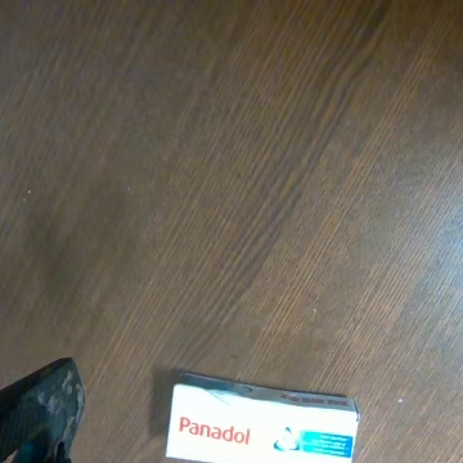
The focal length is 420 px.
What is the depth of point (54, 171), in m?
0.29
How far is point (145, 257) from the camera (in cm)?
29.5
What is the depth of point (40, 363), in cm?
30.3
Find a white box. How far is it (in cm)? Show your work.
Position in the image: (239, 423)
Endpoints: (171, 414), (354, 438)
Size in pixels = sqrt((354 - 171)^2 + (438 - 414)^2) = 185 px
Actual size: about 11.9 cm
Distance from the camera = focal length * actual size / size in pixels = 420 * 11.9 / 185 = 27.0 cm
